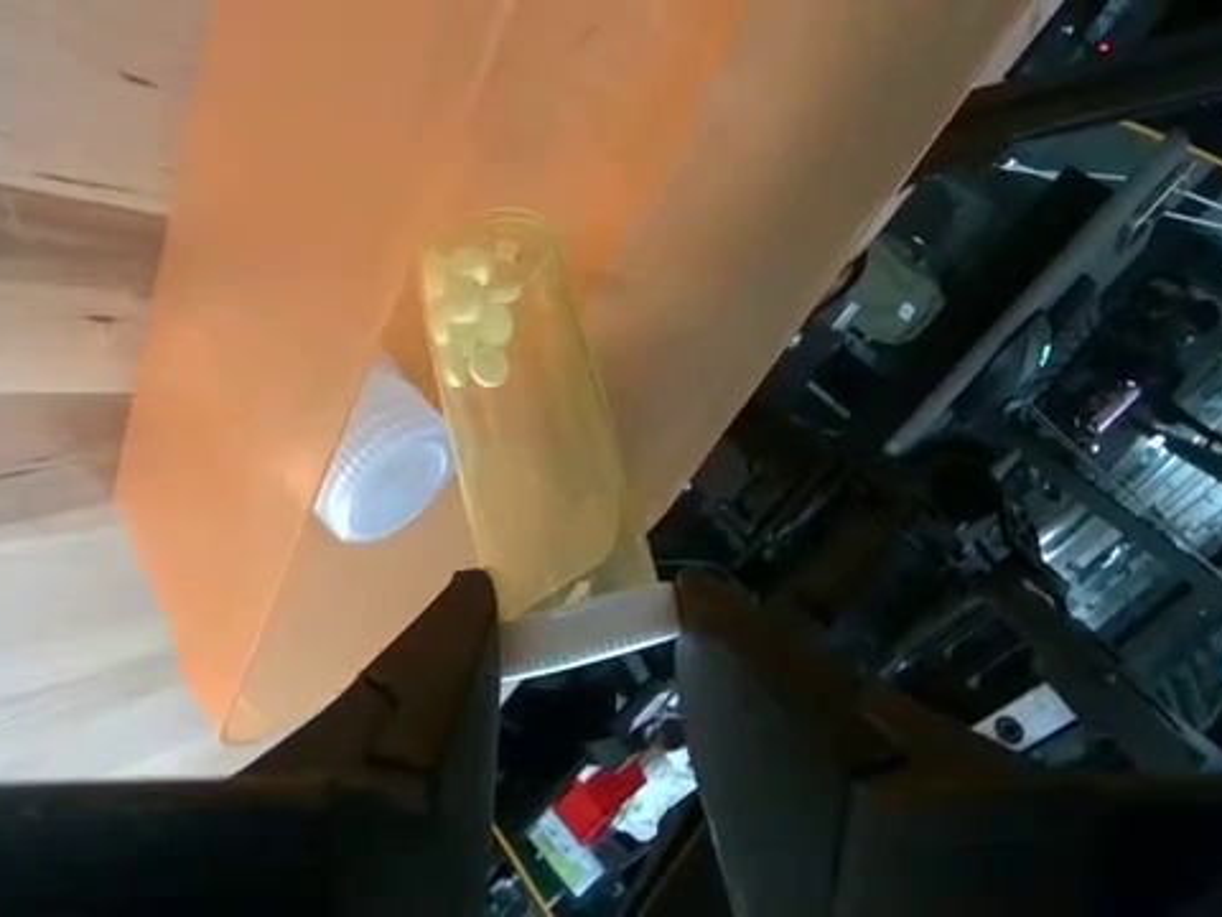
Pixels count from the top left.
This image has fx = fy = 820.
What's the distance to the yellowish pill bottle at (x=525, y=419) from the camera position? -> 4.6 inches
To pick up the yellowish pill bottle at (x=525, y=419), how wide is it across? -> 0.9 inches
